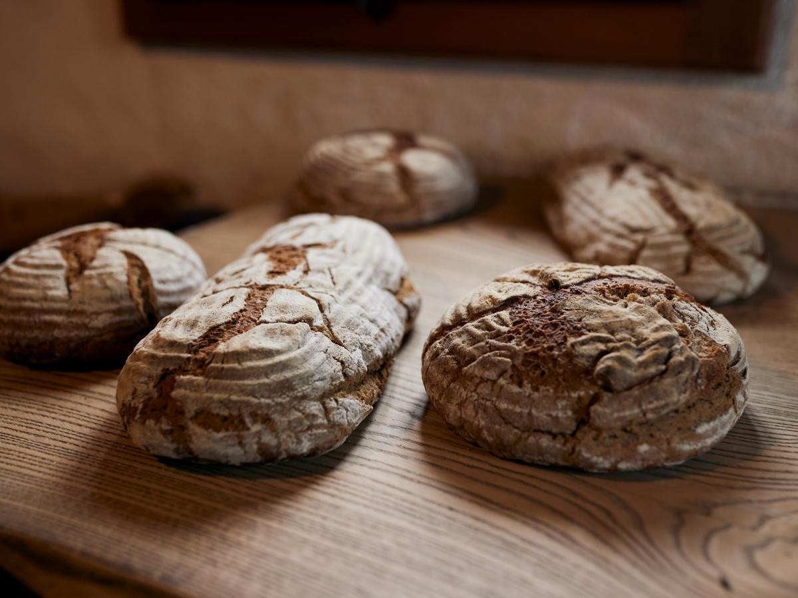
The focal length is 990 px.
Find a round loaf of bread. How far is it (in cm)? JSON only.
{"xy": [587, 367], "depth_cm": 66.0}
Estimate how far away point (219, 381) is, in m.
0.66
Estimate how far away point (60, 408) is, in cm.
75.2
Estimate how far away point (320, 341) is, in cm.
69.9
